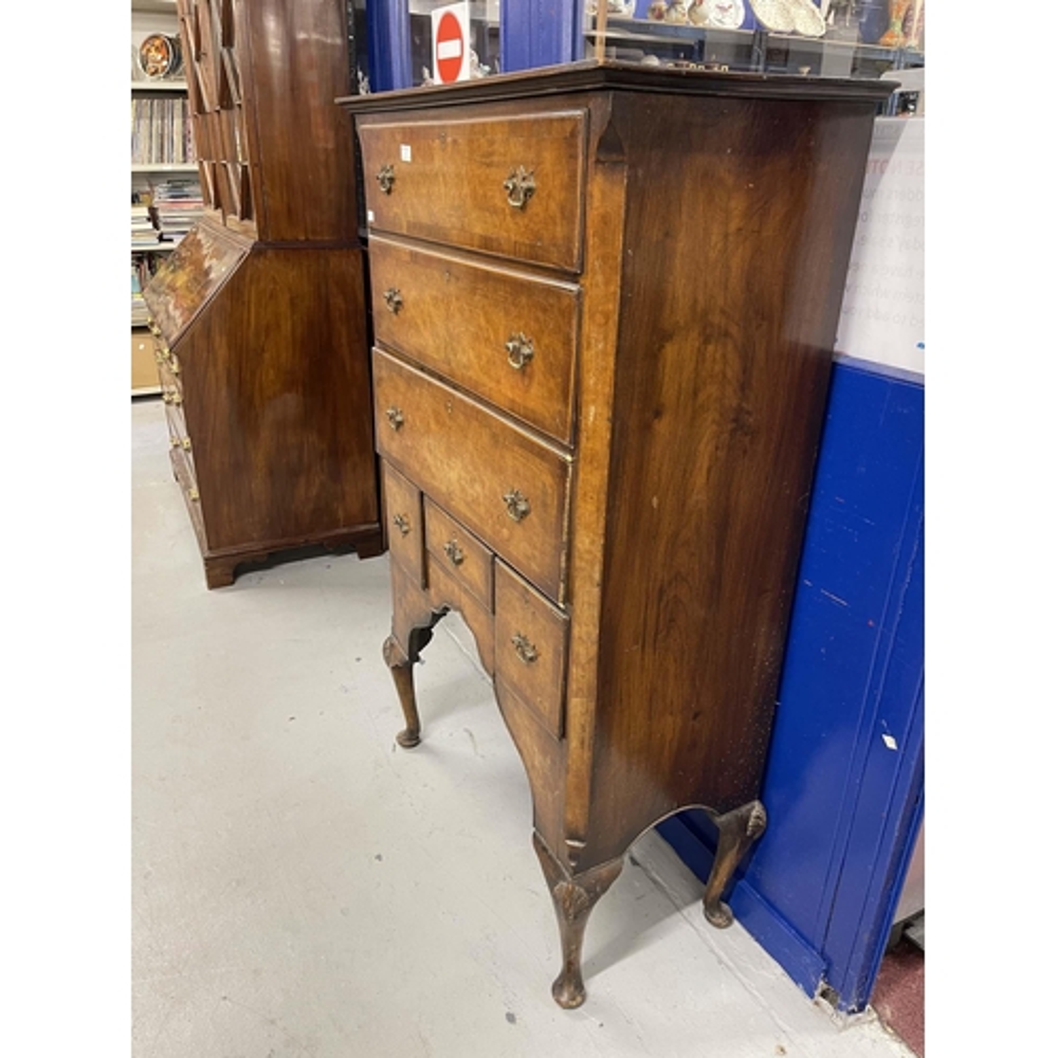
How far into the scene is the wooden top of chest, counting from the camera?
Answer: about 5.4ft
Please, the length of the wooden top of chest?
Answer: about 2.5ft
